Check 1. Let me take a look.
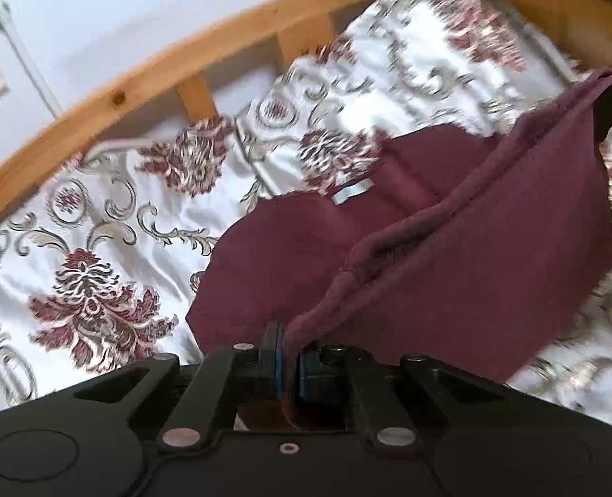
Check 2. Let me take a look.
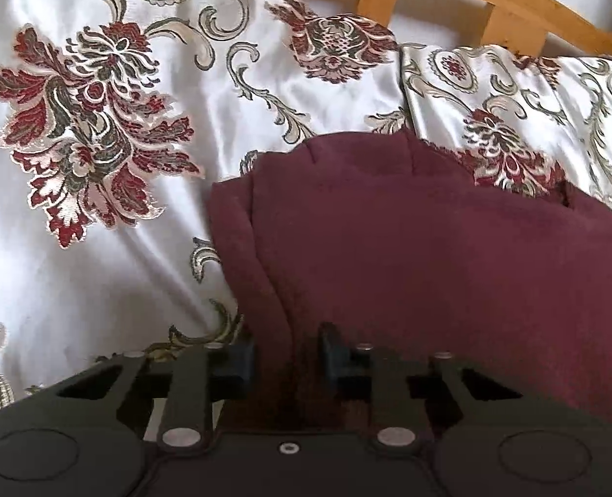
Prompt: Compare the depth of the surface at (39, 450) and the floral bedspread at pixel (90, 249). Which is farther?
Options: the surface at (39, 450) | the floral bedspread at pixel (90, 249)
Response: the floral bedspread at pixel (90, 249)

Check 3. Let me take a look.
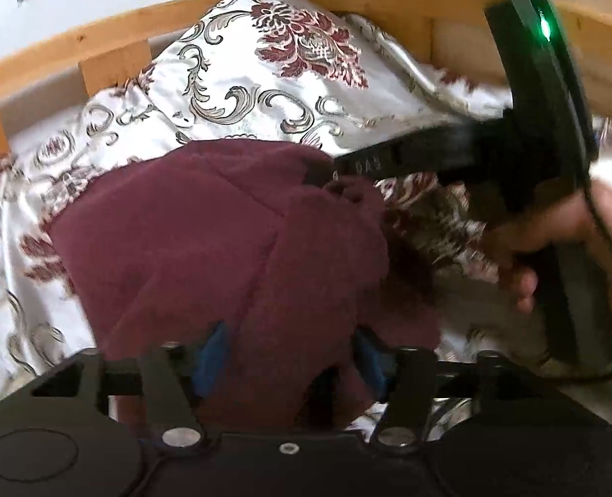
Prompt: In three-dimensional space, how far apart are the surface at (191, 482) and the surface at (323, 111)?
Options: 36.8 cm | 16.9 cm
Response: 36.8 cm

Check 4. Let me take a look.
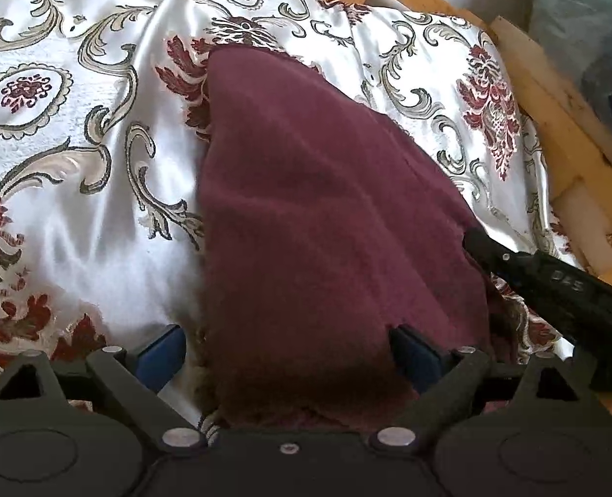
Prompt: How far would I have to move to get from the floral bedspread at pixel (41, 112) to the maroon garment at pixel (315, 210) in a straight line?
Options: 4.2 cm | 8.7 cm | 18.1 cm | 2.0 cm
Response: 18.1 cm

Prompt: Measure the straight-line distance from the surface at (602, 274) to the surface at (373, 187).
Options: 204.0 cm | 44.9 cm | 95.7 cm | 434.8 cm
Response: 44.9 cm

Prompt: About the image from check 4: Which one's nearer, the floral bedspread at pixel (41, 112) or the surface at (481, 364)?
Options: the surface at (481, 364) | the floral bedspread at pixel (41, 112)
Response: the surface at (481, 364)

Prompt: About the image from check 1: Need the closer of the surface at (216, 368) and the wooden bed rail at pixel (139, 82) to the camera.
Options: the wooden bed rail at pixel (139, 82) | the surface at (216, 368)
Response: the surface at (216, 368)

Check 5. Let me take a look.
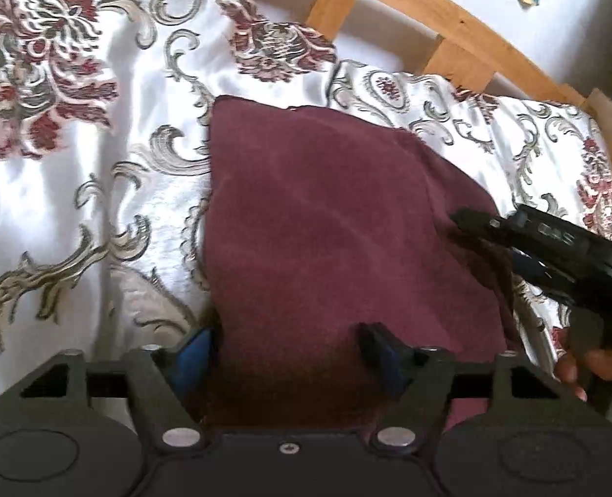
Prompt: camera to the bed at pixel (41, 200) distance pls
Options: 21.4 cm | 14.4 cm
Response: 14.4 cm

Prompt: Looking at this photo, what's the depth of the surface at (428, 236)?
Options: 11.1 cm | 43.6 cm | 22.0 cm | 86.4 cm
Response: 22.0 cm

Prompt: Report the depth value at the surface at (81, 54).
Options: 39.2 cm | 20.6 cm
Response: 20.6 cm

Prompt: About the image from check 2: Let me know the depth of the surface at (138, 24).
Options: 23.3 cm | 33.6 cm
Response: 23.3 cm

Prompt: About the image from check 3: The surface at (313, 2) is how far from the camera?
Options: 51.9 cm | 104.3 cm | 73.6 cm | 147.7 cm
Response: 51.9 cm

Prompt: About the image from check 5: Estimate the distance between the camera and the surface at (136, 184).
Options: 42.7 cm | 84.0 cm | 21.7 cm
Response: 21.7 cm

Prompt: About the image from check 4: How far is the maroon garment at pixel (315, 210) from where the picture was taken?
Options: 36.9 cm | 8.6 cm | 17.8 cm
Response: 17.8 cm

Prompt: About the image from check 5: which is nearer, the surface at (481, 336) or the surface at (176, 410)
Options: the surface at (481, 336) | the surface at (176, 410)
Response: the surface at (176, 410)

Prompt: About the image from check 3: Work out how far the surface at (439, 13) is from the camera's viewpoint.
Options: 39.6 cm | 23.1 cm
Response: 39.6 cm

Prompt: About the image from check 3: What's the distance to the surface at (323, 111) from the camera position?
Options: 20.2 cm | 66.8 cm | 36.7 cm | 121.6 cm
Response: 36.7 cm

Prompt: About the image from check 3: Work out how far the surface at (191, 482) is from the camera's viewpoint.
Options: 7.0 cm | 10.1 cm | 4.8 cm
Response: 4.8 cm

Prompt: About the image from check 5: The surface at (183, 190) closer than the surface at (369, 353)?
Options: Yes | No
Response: No

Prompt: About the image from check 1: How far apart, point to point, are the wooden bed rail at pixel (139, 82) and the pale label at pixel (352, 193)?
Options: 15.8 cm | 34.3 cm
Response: 34.3 cm

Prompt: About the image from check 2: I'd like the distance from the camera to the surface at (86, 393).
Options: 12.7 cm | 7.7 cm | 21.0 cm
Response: 7.7 cm

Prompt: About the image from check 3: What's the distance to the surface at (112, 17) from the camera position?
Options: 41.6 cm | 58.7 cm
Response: 41.6 cm

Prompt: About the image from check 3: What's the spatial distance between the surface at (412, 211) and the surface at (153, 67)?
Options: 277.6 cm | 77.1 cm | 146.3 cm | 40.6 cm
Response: 40.6 cm

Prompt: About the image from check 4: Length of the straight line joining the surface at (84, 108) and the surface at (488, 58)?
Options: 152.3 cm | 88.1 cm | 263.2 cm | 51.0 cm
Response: 51.0 cm

